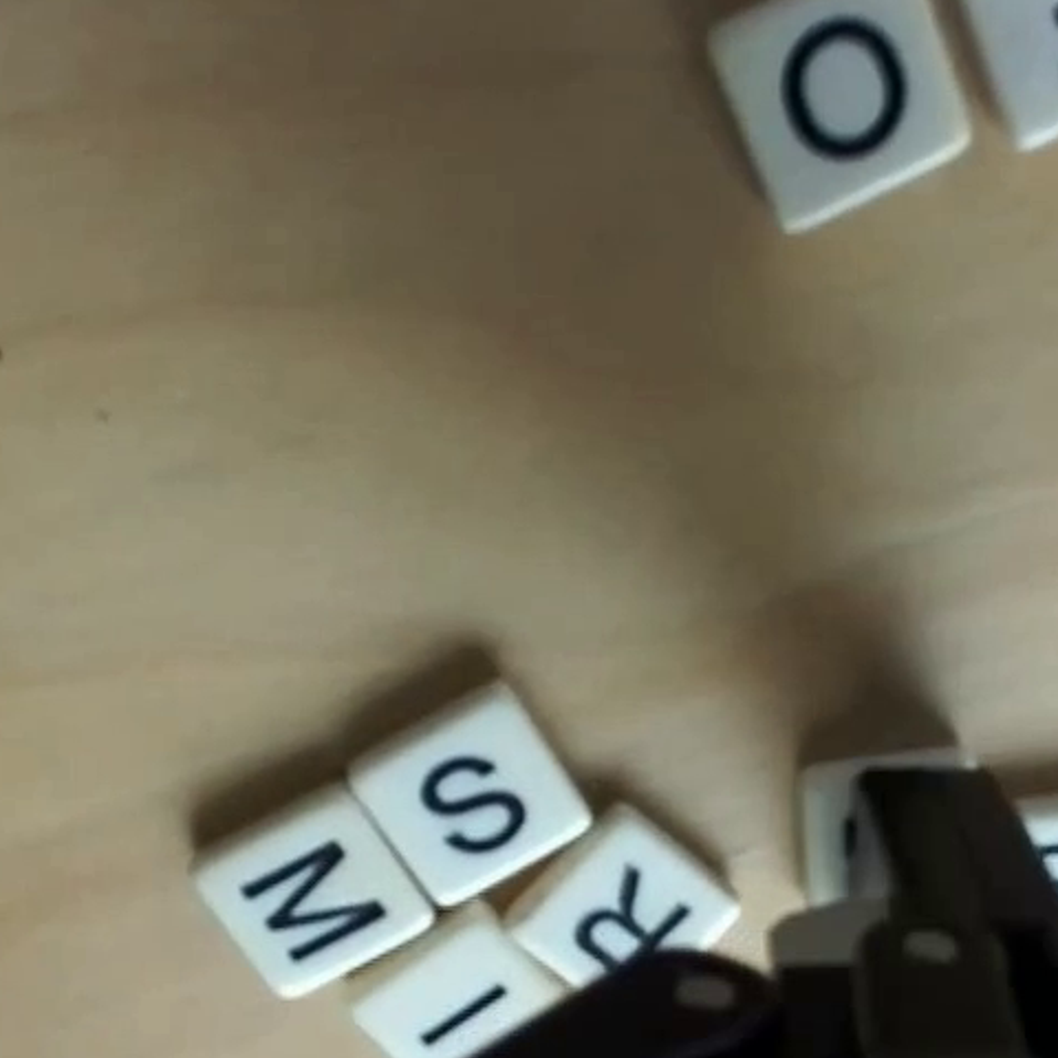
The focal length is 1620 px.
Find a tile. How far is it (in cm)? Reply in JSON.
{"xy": [838, 76], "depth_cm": 14.2}
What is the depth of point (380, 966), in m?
0.17
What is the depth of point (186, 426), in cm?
14.8
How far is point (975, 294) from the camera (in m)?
0.15
